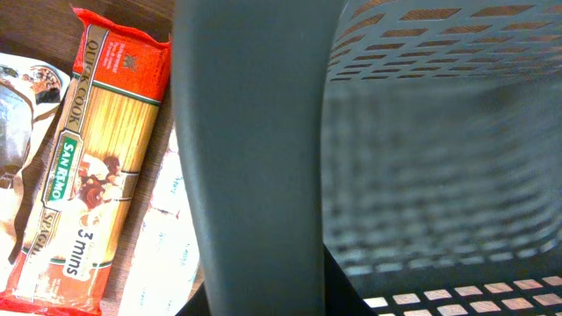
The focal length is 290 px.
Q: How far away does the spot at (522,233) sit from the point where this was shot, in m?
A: 0.332 m.
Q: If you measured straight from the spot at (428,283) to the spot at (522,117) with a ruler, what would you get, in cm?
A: 21.4 cm.
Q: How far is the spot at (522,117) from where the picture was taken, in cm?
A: 31.3 cm.
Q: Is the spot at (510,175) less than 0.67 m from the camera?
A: Yes.
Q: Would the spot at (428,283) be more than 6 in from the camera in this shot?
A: Yes.
